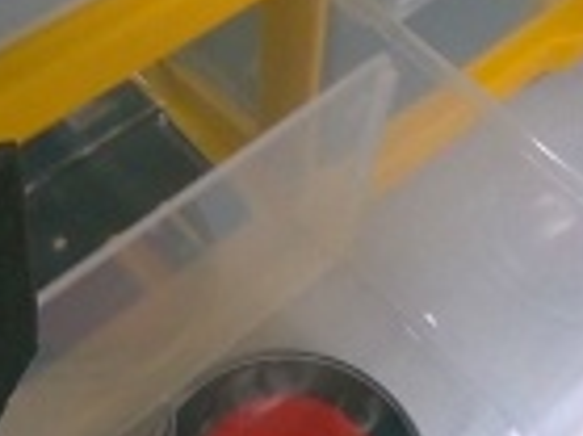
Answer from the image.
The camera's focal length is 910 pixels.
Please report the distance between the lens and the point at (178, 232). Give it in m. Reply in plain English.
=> Maybe 0.158 meters.
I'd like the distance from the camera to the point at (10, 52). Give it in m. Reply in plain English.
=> Roughly 0.133 meters.
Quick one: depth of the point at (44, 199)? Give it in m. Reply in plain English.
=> About 0.258 meters.
